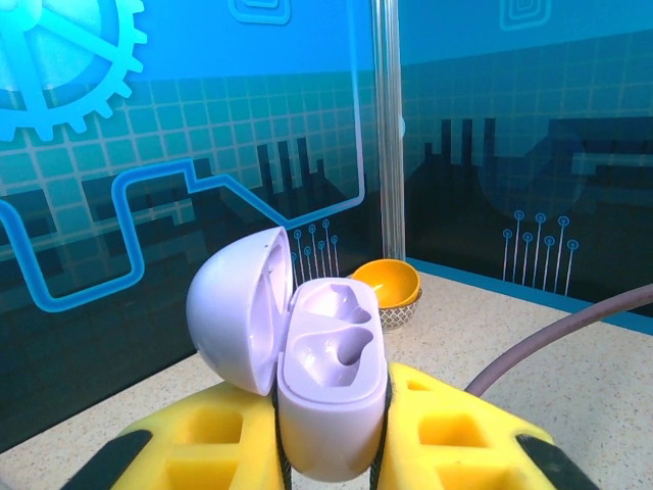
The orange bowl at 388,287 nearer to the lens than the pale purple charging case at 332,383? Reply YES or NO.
NO.
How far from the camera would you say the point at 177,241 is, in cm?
~58.0 cm.
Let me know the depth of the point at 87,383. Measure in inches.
~20.7 in.
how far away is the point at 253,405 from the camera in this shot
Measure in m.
~0.070 m.
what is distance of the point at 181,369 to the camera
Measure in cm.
~59.0 cm.
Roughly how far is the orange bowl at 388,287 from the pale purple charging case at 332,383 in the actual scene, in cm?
~59.7 cm.
